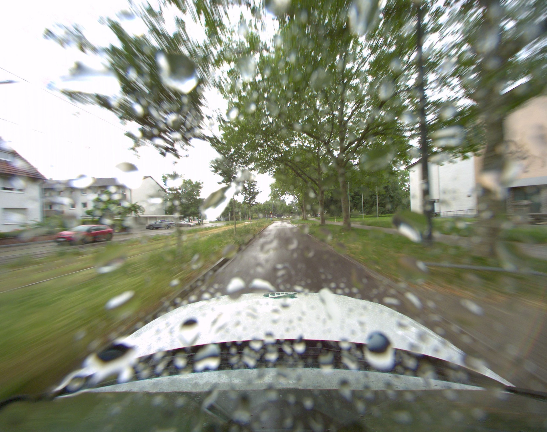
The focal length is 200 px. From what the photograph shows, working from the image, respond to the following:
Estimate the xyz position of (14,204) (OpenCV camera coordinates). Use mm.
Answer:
(-24208, -953, 18810)

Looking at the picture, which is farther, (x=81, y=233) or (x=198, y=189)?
(x=198, y=189)

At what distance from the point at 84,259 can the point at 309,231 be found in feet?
47.0

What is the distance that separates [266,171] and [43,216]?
2338 centimetres

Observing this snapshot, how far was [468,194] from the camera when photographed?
27.1 meters

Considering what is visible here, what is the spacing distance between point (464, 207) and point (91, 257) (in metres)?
38.3

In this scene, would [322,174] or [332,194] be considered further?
[332,194]

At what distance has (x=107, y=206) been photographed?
24924 millimetres

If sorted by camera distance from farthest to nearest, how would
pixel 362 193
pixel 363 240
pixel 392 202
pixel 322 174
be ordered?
pixel 362 193
pixel 392 202
pixel 322 174
pixel 363 240

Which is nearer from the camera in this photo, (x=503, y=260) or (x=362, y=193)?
(x=503, y=260)

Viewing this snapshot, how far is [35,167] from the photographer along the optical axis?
21.4m

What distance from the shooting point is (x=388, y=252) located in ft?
23.9

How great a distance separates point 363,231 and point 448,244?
5628mm

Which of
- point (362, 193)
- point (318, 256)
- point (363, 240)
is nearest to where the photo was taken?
point (318, 256)

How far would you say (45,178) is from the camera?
21.0m

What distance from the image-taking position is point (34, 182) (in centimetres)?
2044

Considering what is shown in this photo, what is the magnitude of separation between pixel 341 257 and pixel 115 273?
22.4 feet

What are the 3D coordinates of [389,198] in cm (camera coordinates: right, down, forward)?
(2340, -336, 4270)

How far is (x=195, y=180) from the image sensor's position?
5548 centimetres

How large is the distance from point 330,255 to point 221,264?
402 centimetres

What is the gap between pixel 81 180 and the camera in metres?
46.3

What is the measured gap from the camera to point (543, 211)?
906 inches

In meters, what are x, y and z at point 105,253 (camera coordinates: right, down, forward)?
(-8.85, 1.97, 10.54)
